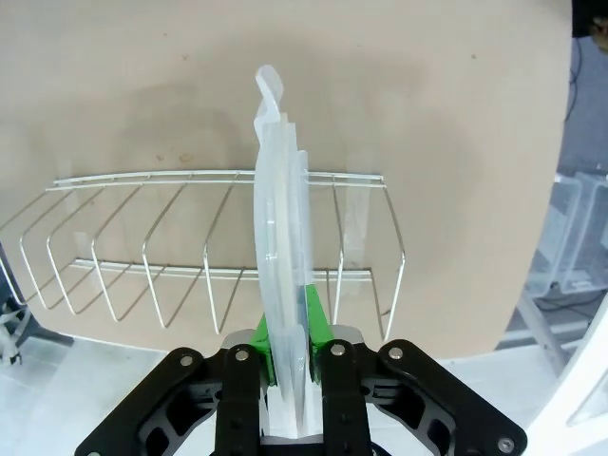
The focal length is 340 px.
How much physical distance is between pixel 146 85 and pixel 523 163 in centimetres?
30.5

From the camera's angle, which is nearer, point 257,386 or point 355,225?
point 257,386

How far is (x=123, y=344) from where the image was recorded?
356 millimetres

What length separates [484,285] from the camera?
0.30 meters

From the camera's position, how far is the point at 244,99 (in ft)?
0.76

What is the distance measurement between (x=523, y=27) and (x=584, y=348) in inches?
17.13

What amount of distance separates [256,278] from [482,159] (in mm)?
213

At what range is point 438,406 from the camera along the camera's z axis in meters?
0.08

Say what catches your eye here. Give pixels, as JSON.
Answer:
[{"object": "wire rack", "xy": [181, 257]}]

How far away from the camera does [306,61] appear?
0.710ft

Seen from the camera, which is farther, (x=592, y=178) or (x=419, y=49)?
(x=592, y=178)

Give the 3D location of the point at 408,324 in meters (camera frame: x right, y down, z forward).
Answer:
(0.096, 0.087, 0.315)

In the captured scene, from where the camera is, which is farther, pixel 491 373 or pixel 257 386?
pixel 491 373

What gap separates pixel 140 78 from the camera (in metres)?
0.23

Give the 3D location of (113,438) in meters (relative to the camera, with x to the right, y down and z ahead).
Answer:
(-0.050, 0.052, 0.068)

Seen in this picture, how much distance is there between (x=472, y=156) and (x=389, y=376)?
203 millimetres

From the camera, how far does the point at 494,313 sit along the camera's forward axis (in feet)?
1.02

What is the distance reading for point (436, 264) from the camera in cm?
28.4
